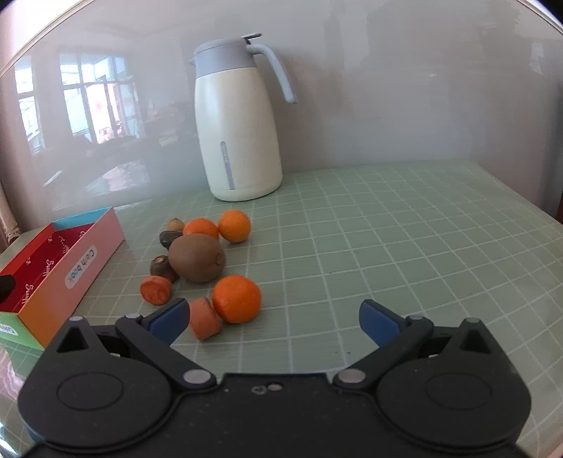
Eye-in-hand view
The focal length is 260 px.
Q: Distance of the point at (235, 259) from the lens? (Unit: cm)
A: 28.4
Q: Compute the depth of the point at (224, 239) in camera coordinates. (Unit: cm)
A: 32.1
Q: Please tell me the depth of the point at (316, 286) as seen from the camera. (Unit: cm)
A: 23.0
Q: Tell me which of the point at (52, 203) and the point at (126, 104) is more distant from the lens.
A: point at (52, 203)
